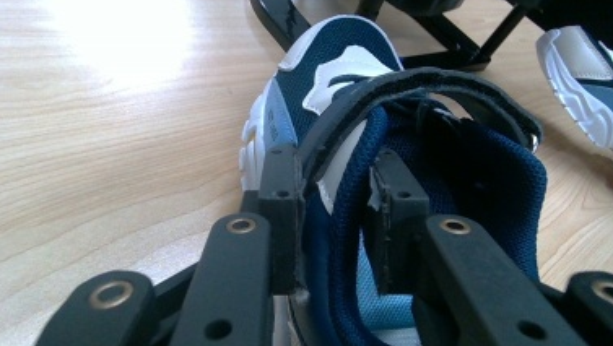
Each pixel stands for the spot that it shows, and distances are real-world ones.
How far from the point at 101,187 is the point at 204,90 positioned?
0.337 ft

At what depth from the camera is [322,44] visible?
7.03 inches

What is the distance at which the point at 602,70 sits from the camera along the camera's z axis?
1.035 ft

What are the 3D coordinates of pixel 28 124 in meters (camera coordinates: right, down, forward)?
(-0.155, -0.027, 0.195)

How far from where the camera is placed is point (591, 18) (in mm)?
317

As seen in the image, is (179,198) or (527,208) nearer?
(527,208)

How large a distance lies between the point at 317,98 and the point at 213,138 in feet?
0.332

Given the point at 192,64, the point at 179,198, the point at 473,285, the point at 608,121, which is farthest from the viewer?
the point at 608,121

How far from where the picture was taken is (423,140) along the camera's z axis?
0.136 meters

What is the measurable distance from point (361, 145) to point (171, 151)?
0.504 ft

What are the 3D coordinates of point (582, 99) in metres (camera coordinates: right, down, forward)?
(0.256, -0.068, 0.325)

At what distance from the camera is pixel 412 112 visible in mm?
128

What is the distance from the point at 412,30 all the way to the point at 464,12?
165mm

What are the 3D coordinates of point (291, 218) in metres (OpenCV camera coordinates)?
(-0.003, 0.011, 0.081)

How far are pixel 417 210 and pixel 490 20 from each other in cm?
60.1

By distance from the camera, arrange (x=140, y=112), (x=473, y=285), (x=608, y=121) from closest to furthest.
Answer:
(x=473, y=285) < (x=140, y=112) < (x=608, y=121)

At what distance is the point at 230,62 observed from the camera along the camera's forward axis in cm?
28.5

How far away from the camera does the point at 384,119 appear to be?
100mm

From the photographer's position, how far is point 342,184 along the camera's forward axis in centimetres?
9.5

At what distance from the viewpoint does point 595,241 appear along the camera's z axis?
11.87 inches

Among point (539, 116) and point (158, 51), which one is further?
point (539, 116)

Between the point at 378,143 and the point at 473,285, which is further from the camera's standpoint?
the point at 378,143

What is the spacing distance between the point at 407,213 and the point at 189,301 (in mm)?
50
